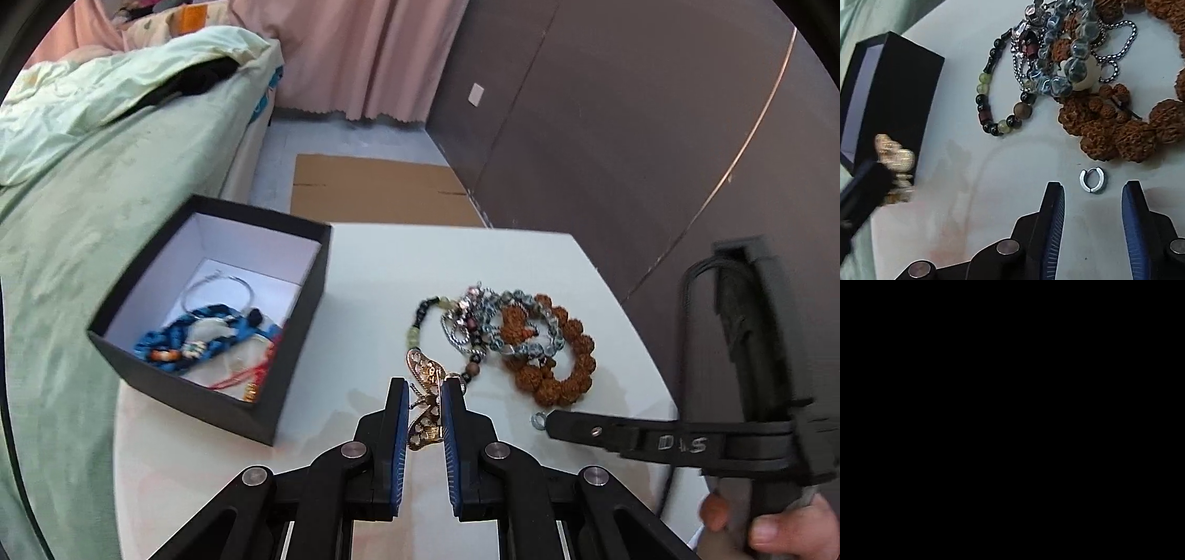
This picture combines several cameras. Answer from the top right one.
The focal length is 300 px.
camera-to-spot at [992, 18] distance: 212 millimetres
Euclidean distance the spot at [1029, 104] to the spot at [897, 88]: 114 millimetres
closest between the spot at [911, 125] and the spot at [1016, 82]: the spot at [1016, 82]
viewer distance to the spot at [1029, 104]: 168 millimetres
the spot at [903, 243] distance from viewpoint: 243 millimetres
